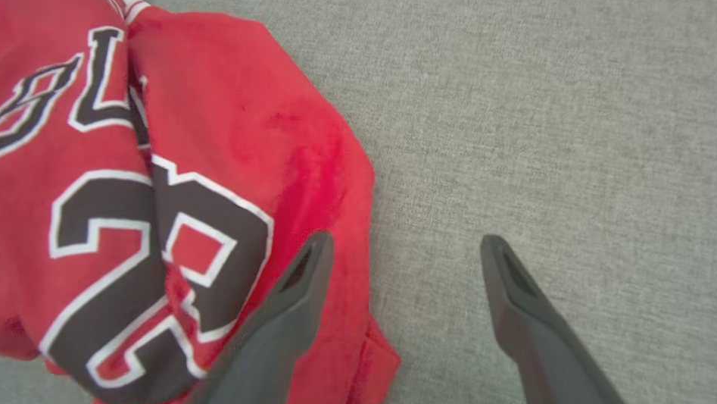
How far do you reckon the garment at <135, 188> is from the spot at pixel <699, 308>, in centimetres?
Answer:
19.1cm
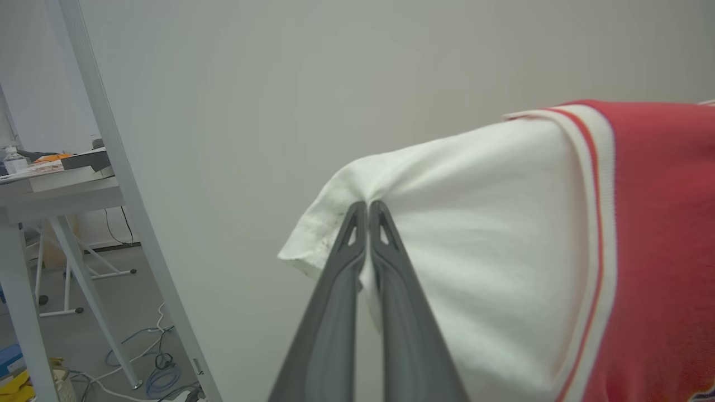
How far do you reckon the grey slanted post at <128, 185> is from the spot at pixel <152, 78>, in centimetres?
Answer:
13.6cm
